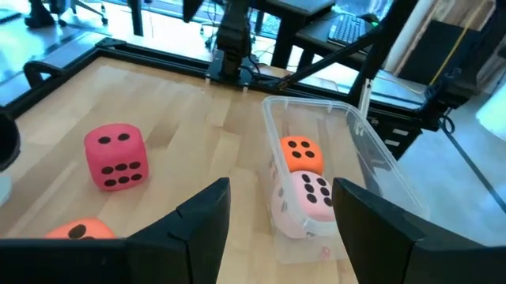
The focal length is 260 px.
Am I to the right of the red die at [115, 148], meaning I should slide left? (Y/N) Y
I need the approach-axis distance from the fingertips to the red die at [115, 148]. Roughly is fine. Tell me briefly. About 27cm along the axis.
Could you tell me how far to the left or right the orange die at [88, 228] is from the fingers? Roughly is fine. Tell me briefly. Something like 21cm left.
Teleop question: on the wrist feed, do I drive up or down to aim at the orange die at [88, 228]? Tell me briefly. It's down.
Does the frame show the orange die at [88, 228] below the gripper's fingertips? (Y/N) Y.
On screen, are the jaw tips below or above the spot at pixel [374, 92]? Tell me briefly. In the photo, the jaw tips are below the spot at pixel [374, 92].
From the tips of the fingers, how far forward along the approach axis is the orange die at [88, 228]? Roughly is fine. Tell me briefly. Still 15cm.
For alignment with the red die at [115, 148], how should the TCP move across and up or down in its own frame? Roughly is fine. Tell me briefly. Shift 23cm left and 8cm down.
